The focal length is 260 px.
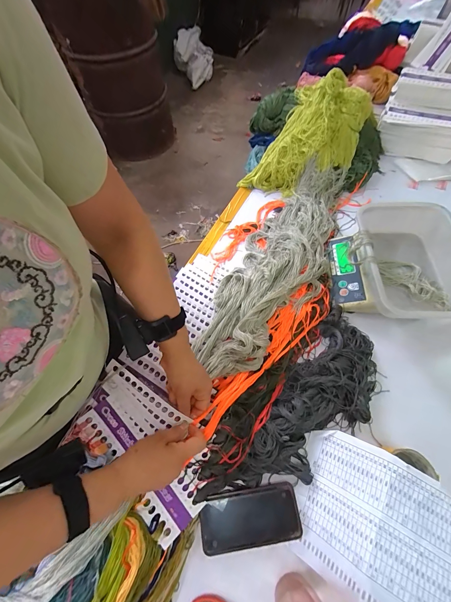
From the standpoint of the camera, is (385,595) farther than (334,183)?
No

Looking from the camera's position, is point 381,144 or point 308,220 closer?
point 308,220

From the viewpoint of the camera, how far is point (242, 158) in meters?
1.754

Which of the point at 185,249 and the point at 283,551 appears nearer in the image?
the point at 283,551

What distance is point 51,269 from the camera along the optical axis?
20.6cm

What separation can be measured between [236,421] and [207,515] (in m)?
0.164

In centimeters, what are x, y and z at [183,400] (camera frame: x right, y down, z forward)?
(-7.0, 16.7, 43.8)

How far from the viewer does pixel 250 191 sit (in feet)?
2.683

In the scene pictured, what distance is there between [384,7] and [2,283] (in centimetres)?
199.5

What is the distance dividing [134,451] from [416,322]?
2.076ft

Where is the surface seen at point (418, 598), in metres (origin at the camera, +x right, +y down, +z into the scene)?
(0.261, 0.402, 0.355)

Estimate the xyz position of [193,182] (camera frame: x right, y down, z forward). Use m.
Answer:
(-0.226, -0.824, 1.829)

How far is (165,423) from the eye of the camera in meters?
0.446

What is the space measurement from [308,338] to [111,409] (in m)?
0.418

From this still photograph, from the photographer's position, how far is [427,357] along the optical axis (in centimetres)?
59.5

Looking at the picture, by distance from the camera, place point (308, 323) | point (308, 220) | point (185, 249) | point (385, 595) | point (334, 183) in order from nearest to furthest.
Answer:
1. point (385, 595)
2. point (308, 323)
3. point (308, 220)
4. point (334, 183)
5. point (185, 249)

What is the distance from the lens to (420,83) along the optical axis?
2.569 ft

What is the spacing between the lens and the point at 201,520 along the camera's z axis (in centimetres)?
45.3

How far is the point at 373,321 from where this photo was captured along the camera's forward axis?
0.607m

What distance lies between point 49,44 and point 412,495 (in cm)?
67.7

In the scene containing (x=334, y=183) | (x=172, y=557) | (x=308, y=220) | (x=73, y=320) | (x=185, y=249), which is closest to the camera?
(x=73, y=320)

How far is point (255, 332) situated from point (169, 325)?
0.202 m

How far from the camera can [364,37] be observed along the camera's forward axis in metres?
1.050
